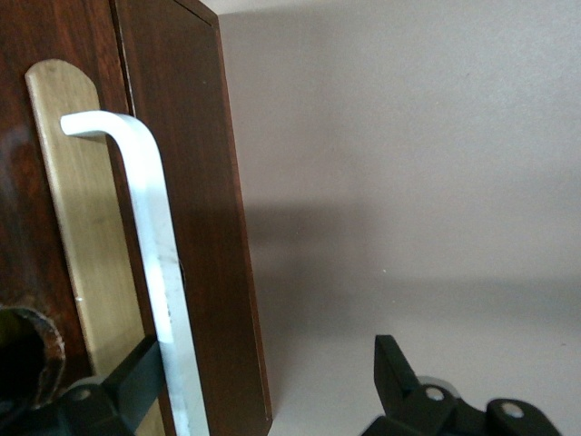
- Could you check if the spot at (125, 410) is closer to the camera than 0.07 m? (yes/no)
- No
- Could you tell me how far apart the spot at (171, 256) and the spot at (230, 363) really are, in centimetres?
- Estimated: 14.1 cm.
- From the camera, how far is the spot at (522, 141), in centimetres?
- It's roughly 22.5 cm from the lens.
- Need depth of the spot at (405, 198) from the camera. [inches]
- Roughly 9.9 in from the viewpoint.
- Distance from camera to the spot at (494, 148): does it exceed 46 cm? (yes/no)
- No
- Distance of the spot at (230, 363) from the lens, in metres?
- Maybe 0.245 m.
